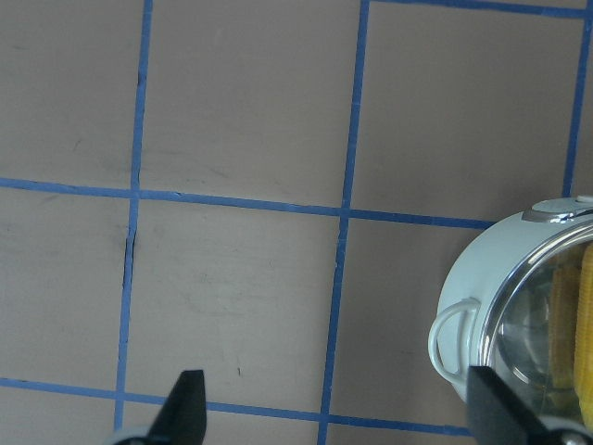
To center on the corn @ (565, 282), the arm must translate right.
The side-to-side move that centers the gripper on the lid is 23 centimetres to the right.
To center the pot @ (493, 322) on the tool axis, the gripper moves 15 centimetres to the right and 4 centimetres down.
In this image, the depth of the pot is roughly 35 centimetres.
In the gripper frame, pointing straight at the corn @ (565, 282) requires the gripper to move down.
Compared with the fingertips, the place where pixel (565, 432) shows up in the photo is lower.
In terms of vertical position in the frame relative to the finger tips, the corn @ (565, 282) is further up.
